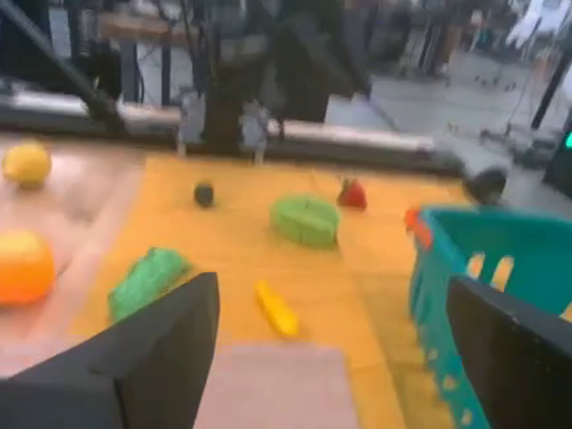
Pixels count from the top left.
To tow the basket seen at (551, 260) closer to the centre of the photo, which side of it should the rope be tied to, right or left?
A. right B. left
B
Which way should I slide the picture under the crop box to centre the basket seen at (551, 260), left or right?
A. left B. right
A
